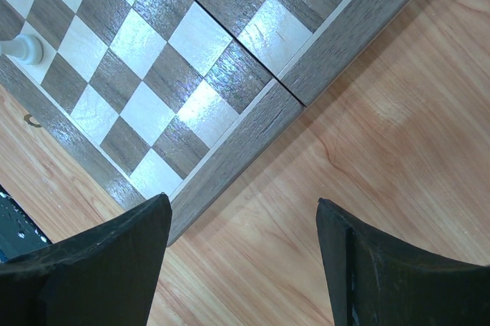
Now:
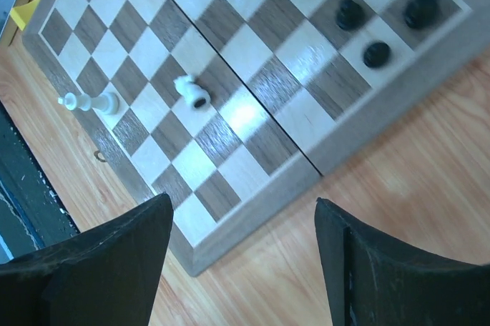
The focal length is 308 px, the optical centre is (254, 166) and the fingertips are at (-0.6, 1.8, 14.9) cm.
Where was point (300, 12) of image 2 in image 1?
out of view
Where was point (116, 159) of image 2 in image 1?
[54, 122]
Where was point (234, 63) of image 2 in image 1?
out of view
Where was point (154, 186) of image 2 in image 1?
[104, 147]
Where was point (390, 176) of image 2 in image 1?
[382, 100]
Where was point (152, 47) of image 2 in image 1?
out of view
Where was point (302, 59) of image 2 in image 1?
out of view
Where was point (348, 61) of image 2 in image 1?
out of view
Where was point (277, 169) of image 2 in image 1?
[249, 105]
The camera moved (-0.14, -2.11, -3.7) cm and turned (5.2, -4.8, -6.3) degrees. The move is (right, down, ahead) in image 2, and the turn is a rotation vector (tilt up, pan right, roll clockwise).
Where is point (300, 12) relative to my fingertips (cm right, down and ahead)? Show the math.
Match in image 1: out of view, so can't triangulate
Estimated depth ≈ 19.6 cm
Right of the camera = (x − centre x) × depth ÷ focal length = (300 − 254) × 19.6 ÷ 308 = 2.9 cm
Down from the camera = (y − centre y) × depth ÷ focal length = (12 − 166) × 19.6 ÷ 308 = -9.8 cm
Offset = (right, down, depth) − fingertips = (2.9, -9.8, 19.6) − (-0.6, 1.8, 14.9) = (3.5, -11.6, 4.7) cm
If I closed now, would that point be between the fingertips? no
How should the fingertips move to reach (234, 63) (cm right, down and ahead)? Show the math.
Match in image 1: out of view, so can't triangulate
Estimated depth ≈ 21.8 cm
Right of the camera = (x − centre x) × depth ÷ focal length = (234 − 254) × 21.8 ÷ 308 = -1.4 cm
Down from the camera = (y − centre y) × depth ÷ focal length = (63 − 166) × 21.8 ÷ 308 = -7.3 cm
Offset = (right, down, depth) − fingertips = (-1.4, -7.3, 21.8) − (-0.6, 1.8, 14.9) = (-0.8, -9.1, 6.9) cm
If I closed now, would that point be between the fingertips? no
